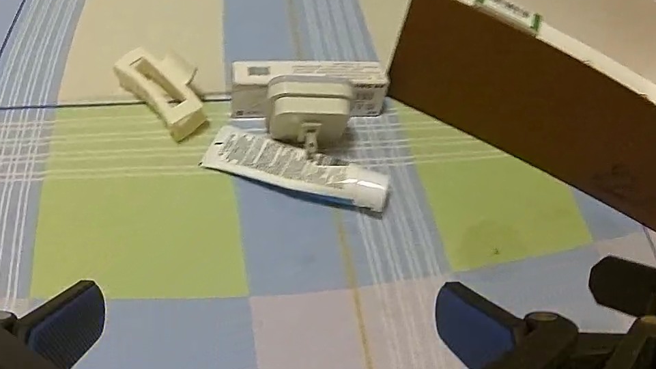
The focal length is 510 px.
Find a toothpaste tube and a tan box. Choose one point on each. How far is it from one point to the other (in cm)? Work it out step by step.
Toothpaste tube: at (248, 154), depth ≈ 38.8 cm
Tan box: at (620, 102), depth ≈ 32.1 cm
Offset across the image ≈ 28.6 cm
Depth offset = 38.8 − 32.1 = 6.7 cm
Distance = √(offset across the image² + depth offset²) = √(28.6² + 6.7²) = 29.4 cm
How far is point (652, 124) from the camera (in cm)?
31.5
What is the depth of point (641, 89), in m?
0.50
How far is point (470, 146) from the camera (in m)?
0.42
